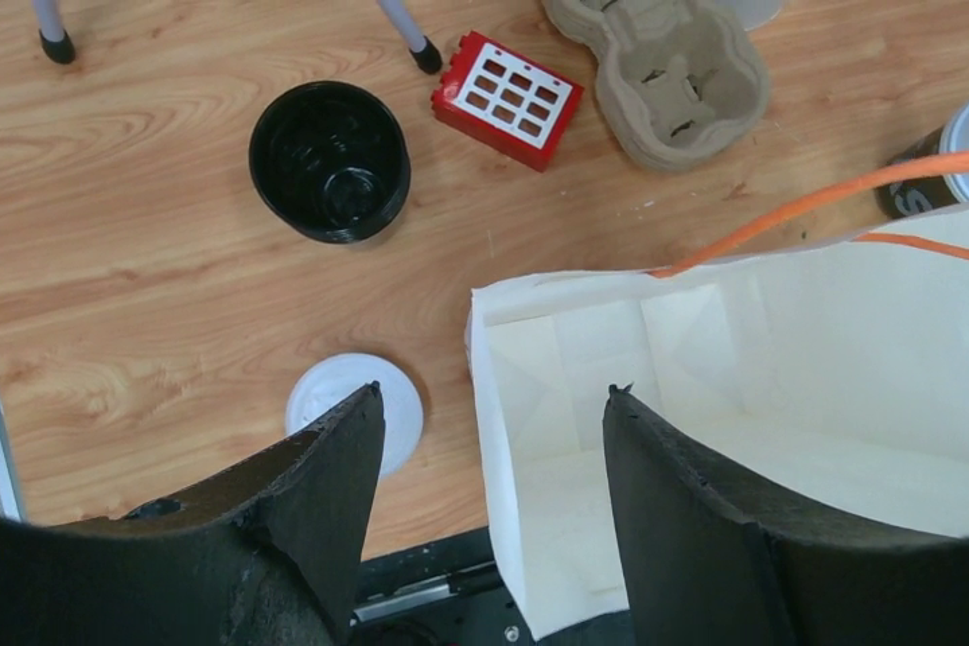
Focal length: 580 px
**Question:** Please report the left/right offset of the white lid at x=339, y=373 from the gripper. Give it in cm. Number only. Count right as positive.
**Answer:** -11.3

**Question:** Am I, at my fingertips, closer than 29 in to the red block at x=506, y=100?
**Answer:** Yes.

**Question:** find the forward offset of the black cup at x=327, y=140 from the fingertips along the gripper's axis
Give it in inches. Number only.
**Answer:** 10.1

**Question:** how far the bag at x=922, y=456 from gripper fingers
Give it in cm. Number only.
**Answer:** 24.5

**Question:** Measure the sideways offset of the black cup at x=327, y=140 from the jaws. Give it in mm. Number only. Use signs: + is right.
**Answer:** -113

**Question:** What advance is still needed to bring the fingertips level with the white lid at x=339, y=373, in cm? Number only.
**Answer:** 15.6

